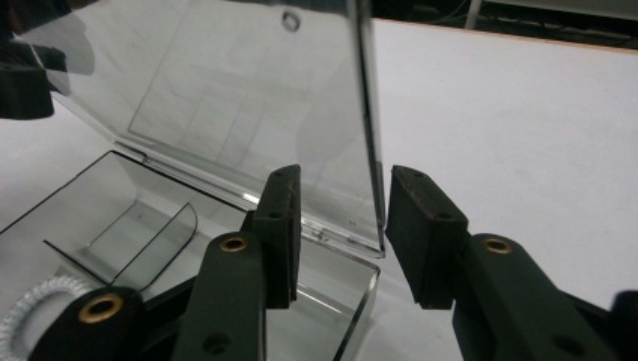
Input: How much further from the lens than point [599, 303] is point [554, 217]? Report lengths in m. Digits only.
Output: 0.035
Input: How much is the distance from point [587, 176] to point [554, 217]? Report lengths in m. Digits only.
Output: 0.047
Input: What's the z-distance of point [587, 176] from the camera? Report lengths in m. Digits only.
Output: 0.215
